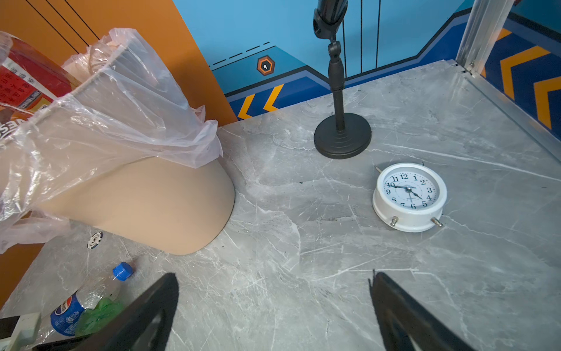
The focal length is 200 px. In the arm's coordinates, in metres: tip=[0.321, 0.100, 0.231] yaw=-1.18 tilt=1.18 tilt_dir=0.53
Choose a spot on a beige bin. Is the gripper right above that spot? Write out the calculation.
Beige bin: pixel (152, 206)
Where the gripper would land: (328, 319)
Error right in the image ≈ -0.194 m
Error up in the image ≈ 0.115 m
Image right, in the arm's axes = (cos(yaw), sin(yaw)) = (cos(-1.18), sin(-1.18)) = (0.381, -0.925)
Image up, in the arm's axes = (-sin(yaw), cos(yaw)) = (0.925, 0.381)
Move = error right * image right + error up * image up = -0.194 * (0.381, -0.925) + 0.115 * (0.925, 0.381) = (0.032, 0.223) m
Target = tip + move = (0.321, 0.100) + (0.032, 0.223) = (0.353, 0.323) m
Distance to move = sqrt(0.032^2 + 0.223^2) = 0.225 m
Lined up (within 0.02 m)? 0.225 >= 0.02, so no
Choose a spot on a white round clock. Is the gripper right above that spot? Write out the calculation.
White round clock: pixel (410, 194)
Where the gripper would land: (328, 319)
Error right in the image ≈ 0.139 m
Error up in the image ≈ 0.125 m
Image right, in the arm's axes = (cos(yaw), sin(yaw)) = (cos(-1.18), sin(-1.18)) = (0.381, -0.925)
Image up, in the arm's axes = (-sin(yaw), cos(yaw)) = (0.925, 0.381)
Move = error right * image right + error up * image up = 0.139 * (0.381, -0.925) + 0.125 * (0.925, 0.381) = (0.169, -0.081) m
Target = tip + move = (0.321, 0.100) + (0.169, -0.081) = (0.490, 0.019) m
Distance to move = sqrt(0.169^2 + (-0.081)^2) = 0.187 m
Lined up (within 0.02 m)? 0.187 >= 0.02, so no
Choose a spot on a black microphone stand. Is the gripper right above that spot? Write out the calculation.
Black microphone stand: pixel (342, 137)
Where the gripper would land: (328, 319)
Error right in the image ≈ 0.082 m
Error up in the image ≈ 0.277 m
Image right, in the arm's axes = (cos(yaw), sin(yaw)) = (cos(-1.18), sin(-1.18)) = (0.381, -0.925)
Image up, in the arm's axes = (-sin(yaw), cos(yaw)) = (0.925, 0.381)
Move = error right * image right + error up * image up = 0.082 * (0.381, -0.925) + 0.277 * (0.925, 0.381) = (0.287, 0.030) m
Target = tip + move = (0.321, 0.100) + (0.287, 0.030) = (0.608, 0.130) m
Distance to move = sqrt(0.287^2 + 0.030^2) = 0.289 m
Lined up (within 0.02 m)? 0.289 >= 0.02, so no
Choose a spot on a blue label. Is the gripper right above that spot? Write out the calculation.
Blue label: pixel (68, 311)
Where the gripper would land: (328, 319)
Error right in the image ≈ -0.415 m
Error up in the image ≈ 0.021 m
Image right, in the arm's axes = (cos(yaw), sin(yaw)) = (cos(-1.18), sin(-1.18)) = (0.381, -0.925)
Image up, in the arm's axes = (-sin(yaw), cos(yaw)) = (0.925, 0.381)
Move = error right * image right + error up * image up = -0.415 * (0.381, -0.925) + 0.021 * (0.925, 0.381) = (-0.139, 0.392) m
Target = tip + move = (0.321, 0.100) + (-0.139, 0.392) = (0.182, 0.492) m
Distance to move = sqrt((-0.139)^2 + 0.392^2) = 0.416 m
Lined up (within 0.02 m)? 0.416 >= 0.02, so no
